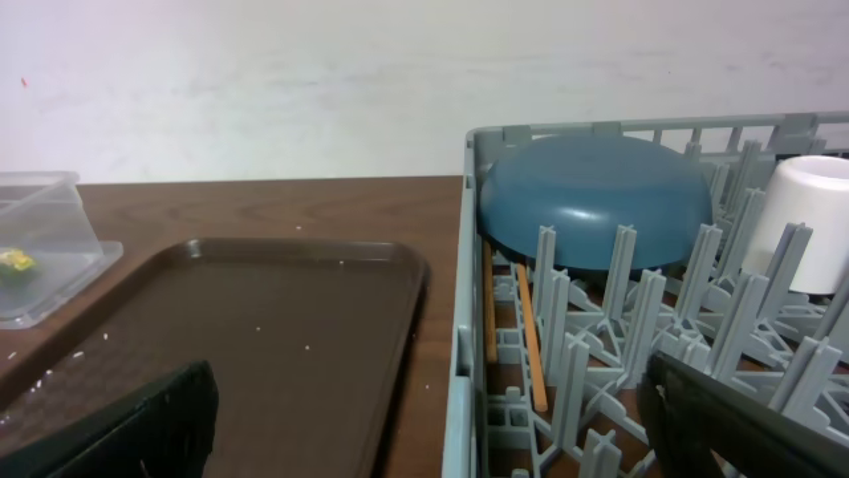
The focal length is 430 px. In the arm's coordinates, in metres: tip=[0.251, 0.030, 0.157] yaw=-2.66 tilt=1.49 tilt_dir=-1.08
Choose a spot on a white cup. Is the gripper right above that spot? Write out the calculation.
White cup: at (809, 183)
Where the gripper would land: below the image
Error right in the image ≈ 0.261 m
Error up in the image ≈ 0.211 m
Image right, in the arm's axes = (cos(yaw), sin(yaw)) = (cos(-2.66), sin(-2.66)) = (-0.886, -0.463)
Image up, in the arm's axes = (-sin(yaw), cos(yaw)) = (0.463, -0.886)
Move = error right × image right + error up × image up = 0.261 × (-0.886, -0.463) + 0.211 × (0.463, -0.886) = (-0.134, -0.308) m
New position = tip + move = (0.251, 0.030) + (-0.134, -0.308) = (0.117, -0.278) m
Length of the move = √((-0.134)² + (-0.308)²) = 0.336 m
Lined up (within 0.02 m)? 0.336 ≥ 0.02, so no
